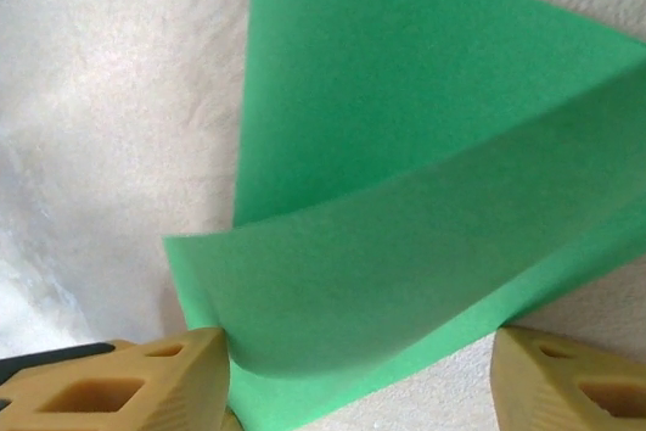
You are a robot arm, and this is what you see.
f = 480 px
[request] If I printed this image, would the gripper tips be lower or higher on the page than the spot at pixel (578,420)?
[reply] In the image, the gripper tips appear higher than the spot at pixel (578,420).
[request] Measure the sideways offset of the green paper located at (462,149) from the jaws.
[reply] Just about 1.5 centimetres to the right.
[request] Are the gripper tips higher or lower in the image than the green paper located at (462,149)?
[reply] In the image, the gripper tips appear lower than the green paper located at (462,149).
